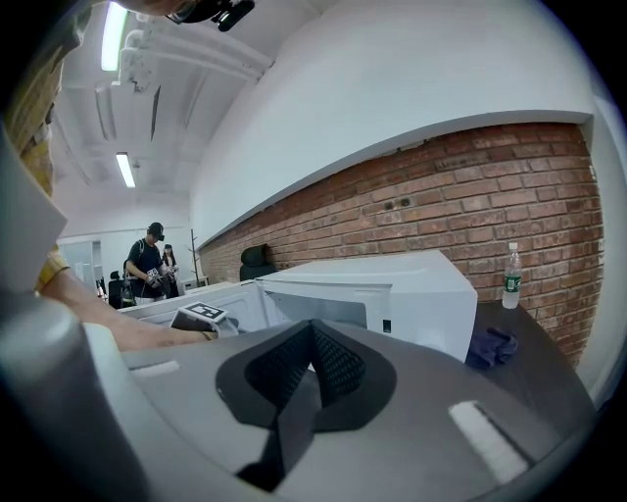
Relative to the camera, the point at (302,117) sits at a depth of 67 centimeters.
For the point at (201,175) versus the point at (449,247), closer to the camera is the point at (449,247).
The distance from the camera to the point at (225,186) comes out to 142 centimeters.
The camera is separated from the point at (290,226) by 102 centimeters.
